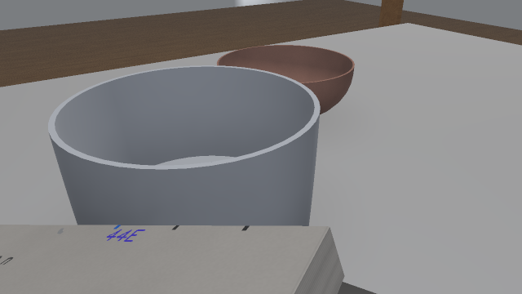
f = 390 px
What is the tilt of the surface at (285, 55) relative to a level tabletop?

82°.

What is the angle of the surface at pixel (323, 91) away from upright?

6°.

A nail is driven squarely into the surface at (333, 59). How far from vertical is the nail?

86°.

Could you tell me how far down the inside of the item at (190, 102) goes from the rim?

0.060 m.

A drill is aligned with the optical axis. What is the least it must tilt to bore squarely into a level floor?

62°.

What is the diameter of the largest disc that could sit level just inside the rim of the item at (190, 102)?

0.115 m.

